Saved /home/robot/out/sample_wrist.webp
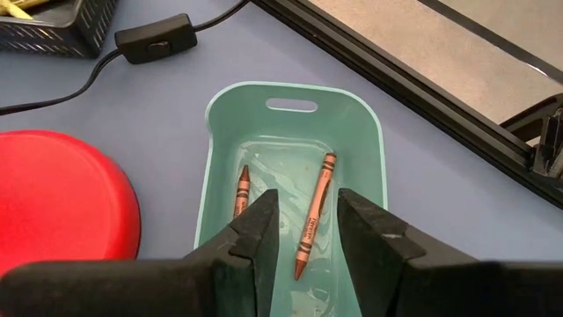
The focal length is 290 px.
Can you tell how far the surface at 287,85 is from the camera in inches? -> Around 6.8 inches.
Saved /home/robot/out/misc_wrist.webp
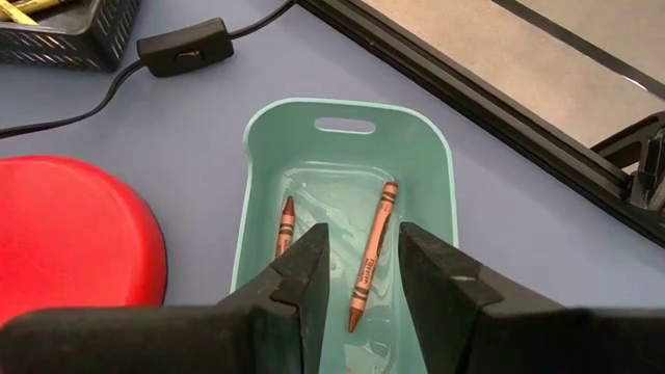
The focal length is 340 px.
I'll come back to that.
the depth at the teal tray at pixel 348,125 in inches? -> It's about 7.9 inches away.
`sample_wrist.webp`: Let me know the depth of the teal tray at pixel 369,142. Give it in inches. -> I'd estimate 6.9 inches.
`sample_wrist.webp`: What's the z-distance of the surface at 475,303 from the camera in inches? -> Close to 1.6 inches.
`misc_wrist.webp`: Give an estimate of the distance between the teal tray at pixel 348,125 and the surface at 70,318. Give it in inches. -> It comes to 6.9 inches.
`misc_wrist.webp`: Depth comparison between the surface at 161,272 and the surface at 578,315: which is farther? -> It's the surface at 161,272.
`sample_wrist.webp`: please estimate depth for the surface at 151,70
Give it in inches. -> Its depth is about 9.5 inches.
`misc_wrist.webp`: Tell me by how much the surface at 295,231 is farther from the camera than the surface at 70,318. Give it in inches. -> Just about 6.8 inches.
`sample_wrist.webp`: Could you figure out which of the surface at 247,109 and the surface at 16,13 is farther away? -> The farther one is the surface at 16,13.
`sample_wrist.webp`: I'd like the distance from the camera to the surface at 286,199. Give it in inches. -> 8.2 inches from the camera.
